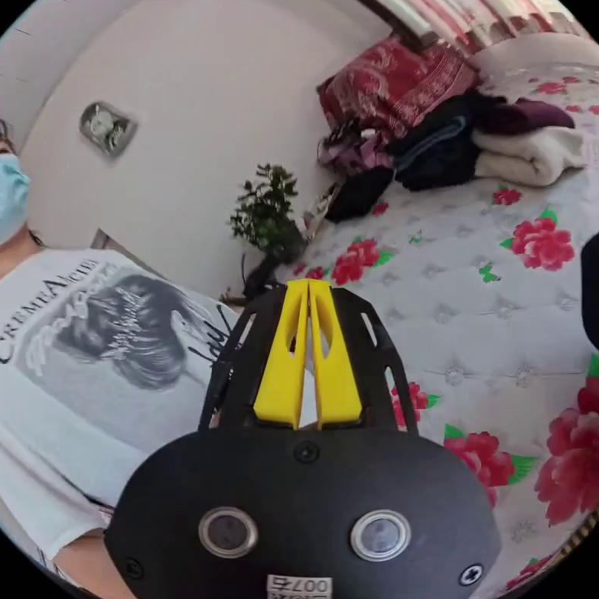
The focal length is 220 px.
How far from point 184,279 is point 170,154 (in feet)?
2.267

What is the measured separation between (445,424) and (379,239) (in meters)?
0.518

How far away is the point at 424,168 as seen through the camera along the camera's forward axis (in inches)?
19.07

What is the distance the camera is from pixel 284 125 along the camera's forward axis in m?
0.967

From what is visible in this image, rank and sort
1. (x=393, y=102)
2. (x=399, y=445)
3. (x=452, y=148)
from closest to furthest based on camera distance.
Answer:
(x=399, y=445) < (x=452, y=148) < (x=393, y=102)

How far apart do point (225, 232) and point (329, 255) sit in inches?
25.21

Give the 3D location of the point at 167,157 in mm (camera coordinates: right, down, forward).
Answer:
(-673, -713, 831)

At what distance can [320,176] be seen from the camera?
3.720ft

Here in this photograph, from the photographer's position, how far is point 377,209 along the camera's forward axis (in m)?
0.707

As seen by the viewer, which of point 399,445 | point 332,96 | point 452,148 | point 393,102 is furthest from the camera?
point 332,96

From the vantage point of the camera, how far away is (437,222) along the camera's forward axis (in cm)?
45.8

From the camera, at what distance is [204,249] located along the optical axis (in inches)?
43.08

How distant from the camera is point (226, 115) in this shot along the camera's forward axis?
845mm

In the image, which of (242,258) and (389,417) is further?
(242,258)

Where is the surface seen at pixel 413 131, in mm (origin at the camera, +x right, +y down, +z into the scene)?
(334, -478, 455)

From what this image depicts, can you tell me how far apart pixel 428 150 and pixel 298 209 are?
0.870 meters

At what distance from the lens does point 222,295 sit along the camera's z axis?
1209mm

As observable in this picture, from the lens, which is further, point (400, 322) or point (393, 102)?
point (393, 102)

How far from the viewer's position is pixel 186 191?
3.090 feet

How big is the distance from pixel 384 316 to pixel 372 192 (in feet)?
1.743

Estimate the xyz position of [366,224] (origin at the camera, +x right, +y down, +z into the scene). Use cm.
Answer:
(23.7, -25.9, 70.6)

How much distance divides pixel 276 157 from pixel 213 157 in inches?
13.68

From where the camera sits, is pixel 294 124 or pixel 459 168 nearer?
pixel 459 168
